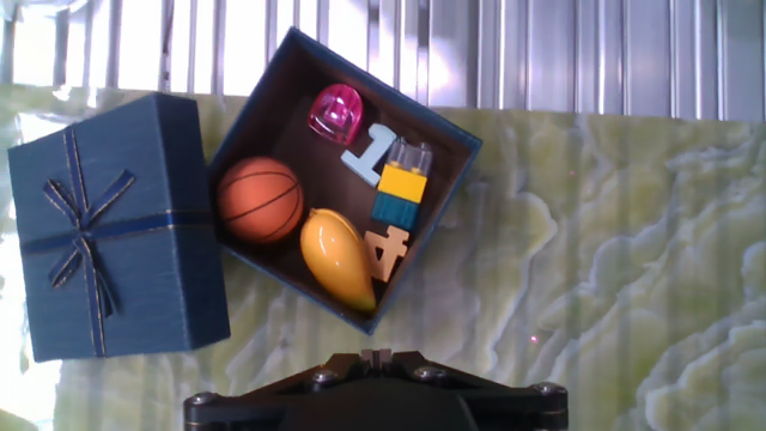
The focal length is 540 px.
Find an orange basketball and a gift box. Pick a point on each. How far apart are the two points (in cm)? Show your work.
Orange basketball: pixel (259, 187), depth ≈ 35.8 cm
Gift box: pixel (121, 255), depth ≈ 33.3 cm
Difference across the image ≈ 8.9 cm
Depth difference = 35.8 - 33.3 = 2.5 cm
Total distance = √(difference across the image² + depth difference²) = √(8.9² + 2.5²) = 9.2 cm
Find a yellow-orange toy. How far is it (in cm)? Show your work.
Pixel: (333, 250)
Opposite edges: (313, 210), (364, 311)
Span in the image = √((364 - 313)² + (311 - 210)²) = 113 px
Physical span ≈ 8.2 cm
Depth = focal length · physical span / span in the image = 540 · 8.2 / 113 = 39.2 cm
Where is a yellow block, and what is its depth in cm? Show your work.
Pixel: (402, 183)
Opposite edges: (380, 176), (422, 190)
Span in the image = √((422 - 380)² + (190 - 176)²) = 44 px
Physical span ≈ 3.2 cm
Depth = focal length · physical span / span in the image = 540 · 3.2 / 44 = 39.3 cm
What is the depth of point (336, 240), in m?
0.380
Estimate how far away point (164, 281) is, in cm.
31.7
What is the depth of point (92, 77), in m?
0.416
